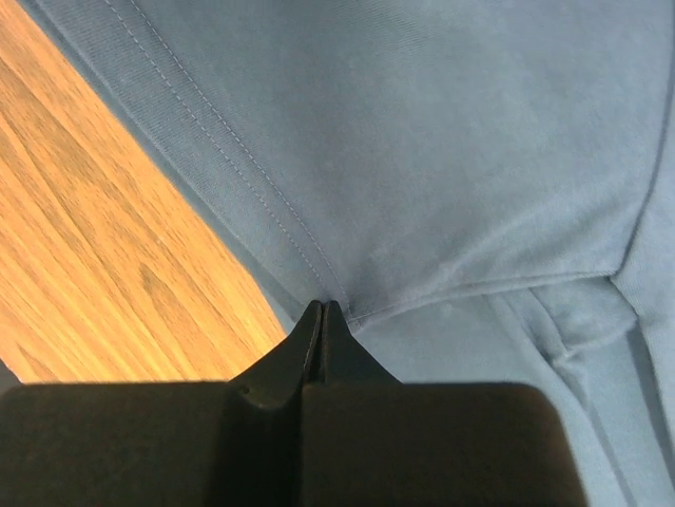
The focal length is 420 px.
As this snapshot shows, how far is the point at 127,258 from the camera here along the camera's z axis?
0.18 meters

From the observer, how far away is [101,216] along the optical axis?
0.17 m

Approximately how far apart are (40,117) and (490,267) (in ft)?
0.59

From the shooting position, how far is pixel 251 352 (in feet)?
0.62

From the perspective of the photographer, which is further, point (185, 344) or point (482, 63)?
point (185, 344)

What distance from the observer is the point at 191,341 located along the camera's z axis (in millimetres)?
194

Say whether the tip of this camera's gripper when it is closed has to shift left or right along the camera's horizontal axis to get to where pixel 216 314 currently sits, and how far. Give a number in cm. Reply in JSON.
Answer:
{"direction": "left", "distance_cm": 4.9}

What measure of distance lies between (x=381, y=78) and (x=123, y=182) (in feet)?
0.36

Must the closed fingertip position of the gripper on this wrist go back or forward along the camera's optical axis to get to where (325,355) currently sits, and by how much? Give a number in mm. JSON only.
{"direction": "back", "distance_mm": 54}

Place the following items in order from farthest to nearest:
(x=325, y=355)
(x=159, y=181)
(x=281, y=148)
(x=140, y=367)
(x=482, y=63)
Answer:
(x=140, y=367)
(x=159, y=181)
(x=281, y=148)
(x=482, y=63)
(x=325, y=355)

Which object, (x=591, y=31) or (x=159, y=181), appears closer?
(x=591, y=31)

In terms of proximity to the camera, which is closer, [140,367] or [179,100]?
[179,100]

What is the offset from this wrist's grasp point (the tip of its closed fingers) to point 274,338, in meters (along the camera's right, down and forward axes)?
(-0.024, 0.017, 0.036)

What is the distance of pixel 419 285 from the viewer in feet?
0.50

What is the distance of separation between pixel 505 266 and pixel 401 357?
58 mm

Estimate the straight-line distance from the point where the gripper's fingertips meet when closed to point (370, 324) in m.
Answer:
0.03

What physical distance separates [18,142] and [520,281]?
201 mm

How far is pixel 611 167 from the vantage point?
12.5cm

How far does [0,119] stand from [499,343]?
21.4cm

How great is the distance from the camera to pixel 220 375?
0.20 m

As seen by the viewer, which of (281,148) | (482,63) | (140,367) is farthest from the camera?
(140,367)

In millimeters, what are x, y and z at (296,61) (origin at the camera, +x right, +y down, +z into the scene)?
(-13, -60, 127)

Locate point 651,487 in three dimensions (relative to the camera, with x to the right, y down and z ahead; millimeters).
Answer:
(136, 101, 181)

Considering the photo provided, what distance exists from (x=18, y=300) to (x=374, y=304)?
17.4 cm

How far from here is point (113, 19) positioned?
0.414 ft

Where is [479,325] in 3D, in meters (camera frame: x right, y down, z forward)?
(0.053, 0.026, 0.157)

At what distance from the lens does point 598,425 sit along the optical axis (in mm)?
167
